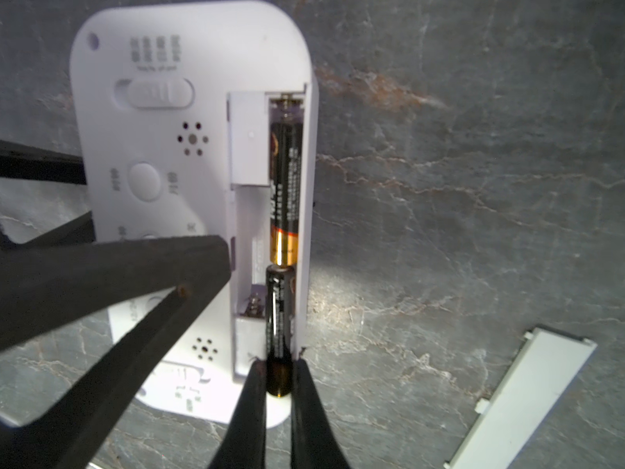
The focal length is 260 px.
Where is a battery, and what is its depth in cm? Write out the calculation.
Pixel: (279, 276)
Endpoints: (278, 396), (281, 267)
Size in pixels = √((281 − 278)² + (396 − 267)²) = 129 px
True size ≈ 4.3 cm
Distance = focal length × true size ÷ size in pixels = 260 × 4.3 ÷ 129 = 8.7 cm
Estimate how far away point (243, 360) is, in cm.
9.8
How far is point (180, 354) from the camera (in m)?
0.10
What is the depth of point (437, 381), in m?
0.14
